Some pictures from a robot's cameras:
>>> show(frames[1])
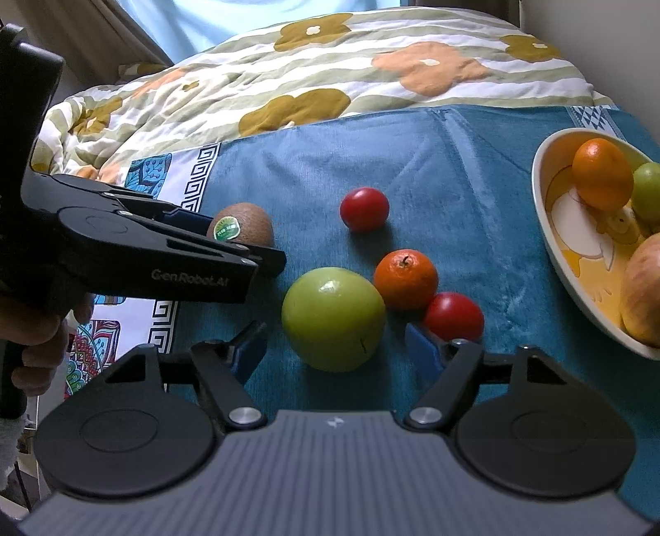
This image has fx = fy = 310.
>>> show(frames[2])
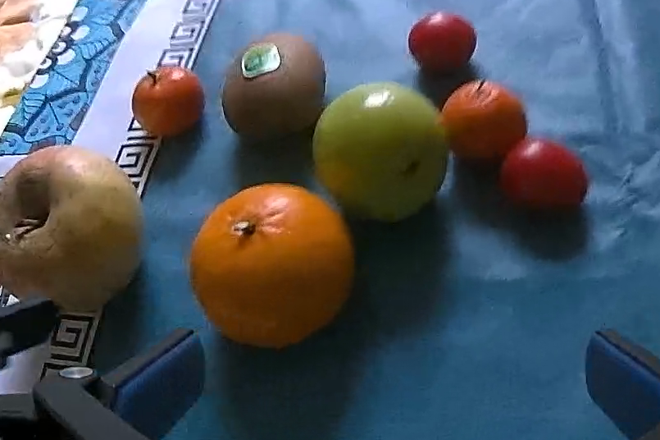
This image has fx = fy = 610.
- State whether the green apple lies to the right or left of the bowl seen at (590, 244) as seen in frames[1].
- Left
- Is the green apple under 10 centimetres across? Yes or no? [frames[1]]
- Yes
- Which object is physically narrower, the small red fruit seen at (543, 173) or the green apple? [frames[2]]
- The small red fruit
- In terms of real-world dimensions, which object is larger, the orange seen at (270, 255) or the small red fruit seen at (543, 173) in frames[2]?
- The orange
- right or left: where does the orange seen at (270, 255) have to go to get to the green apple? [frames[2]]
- Right
